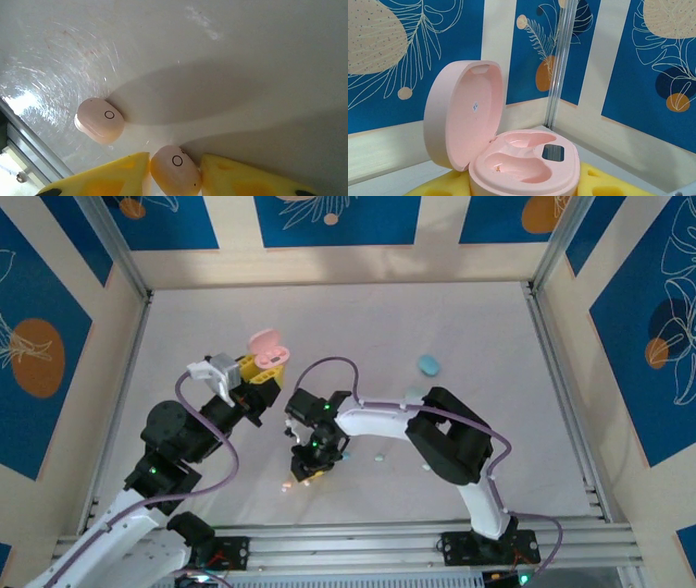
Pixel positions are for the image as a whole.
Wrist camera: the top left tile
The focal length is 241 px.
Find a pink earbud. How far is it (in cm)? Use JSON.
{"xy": [175, 171], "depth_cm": 8.4}
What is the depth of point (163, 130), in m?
0.096
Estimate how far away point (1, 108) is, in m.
0.190
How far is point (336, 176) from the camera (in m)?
0.066
